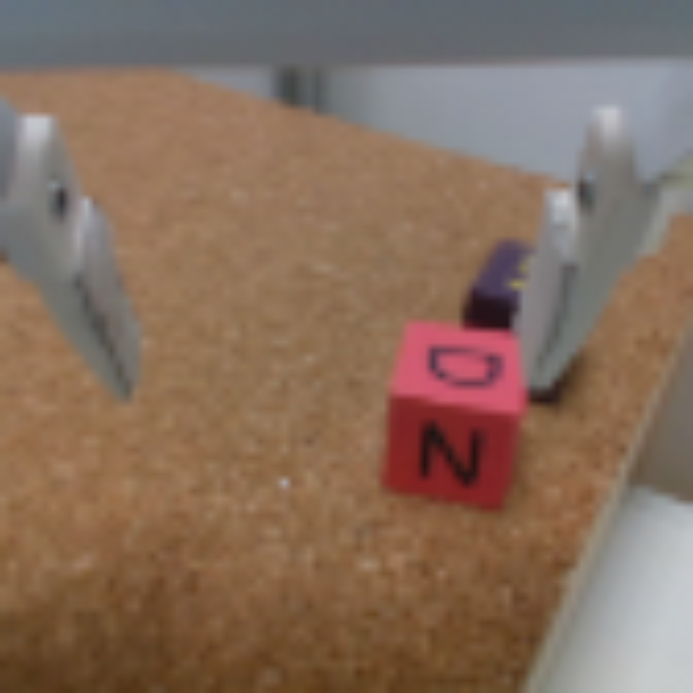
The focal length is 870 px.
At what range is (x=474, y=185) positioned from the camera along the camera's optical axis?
1.275 ft

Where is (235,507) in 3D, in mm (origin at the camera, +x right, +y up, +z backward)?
(-32, -43, -233)

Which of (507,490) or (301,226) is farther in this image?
(301,226)

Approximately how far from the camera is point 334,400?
27.0 cm

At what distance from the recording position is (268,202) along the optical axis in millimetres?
370

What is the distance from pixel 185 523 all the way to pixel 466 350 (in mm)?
87

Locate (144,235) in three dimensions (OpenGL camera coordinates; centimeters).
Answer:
(-8.3, 4.5, -34.4)

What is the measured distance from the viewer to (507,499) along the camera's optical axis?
0.240 metres

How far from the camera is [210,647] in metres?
0.199

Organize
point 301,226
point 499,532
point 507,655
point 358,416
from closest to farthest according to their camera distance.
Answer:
point 507,655 → point 499,532 → point 358,416 → point 301,226

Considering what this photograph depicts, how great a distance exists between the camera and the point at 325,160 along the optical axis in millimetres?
404

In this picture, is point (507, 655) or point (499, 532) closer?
point (507, 655)

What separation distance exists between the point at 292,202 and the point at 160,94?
13.4 centimetres

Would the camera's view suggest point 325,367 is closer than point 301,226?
Yes

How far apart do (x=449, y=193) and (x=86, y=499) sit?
21.6cm

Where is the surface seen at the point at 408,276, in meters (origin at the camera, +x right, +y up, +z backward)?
(0.020, 0.027, -0.327)

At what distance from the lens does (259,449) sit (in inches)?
9.89

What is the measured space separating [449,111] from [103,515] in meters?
0.638

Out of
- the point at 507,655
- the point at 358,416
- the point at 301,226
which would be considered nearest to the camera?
the point at 507,655

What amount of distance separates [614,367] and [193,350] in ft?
0.459

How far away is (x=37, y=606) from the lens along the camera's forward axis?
8.10 inches

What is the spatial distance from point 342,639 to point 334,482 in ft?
0.164

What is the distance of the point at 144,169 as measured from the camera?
38.9 cm
